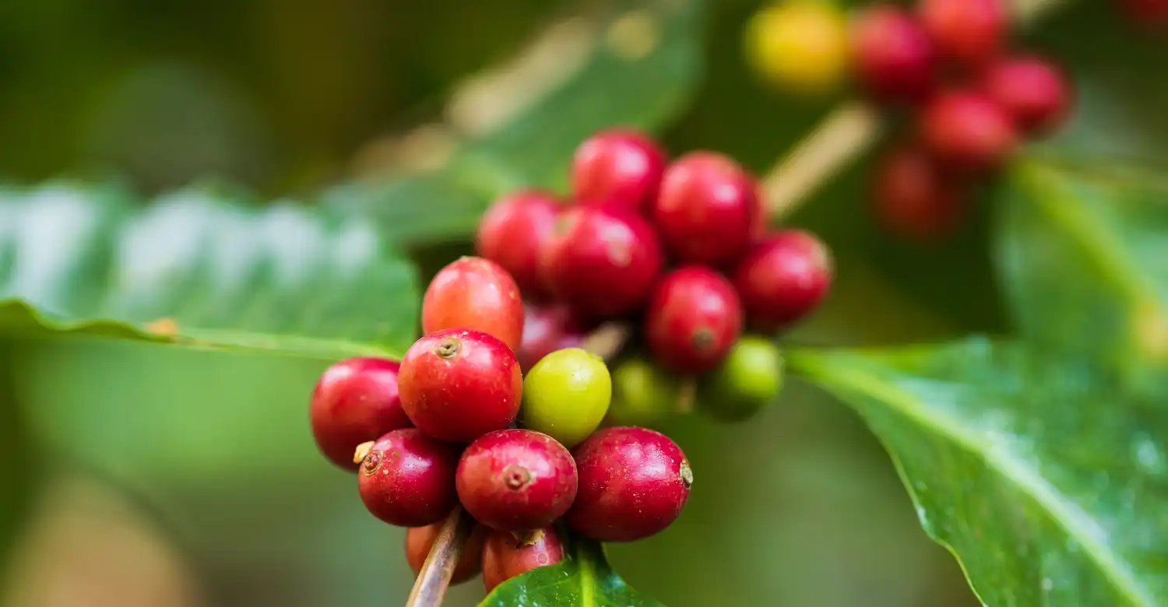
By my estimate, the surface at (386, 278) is 223 millimeters from the camera.
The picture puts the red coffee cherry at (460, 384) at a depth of 170 millimeters.
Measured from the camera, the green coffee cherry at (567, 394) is 179 millimeters away.
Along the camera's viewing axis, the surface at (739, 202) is 211 millimeters out.
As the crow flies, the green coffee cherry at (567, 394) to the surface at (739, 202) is 47 millimeters.
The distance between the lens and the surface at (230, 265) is 237 millimeters.
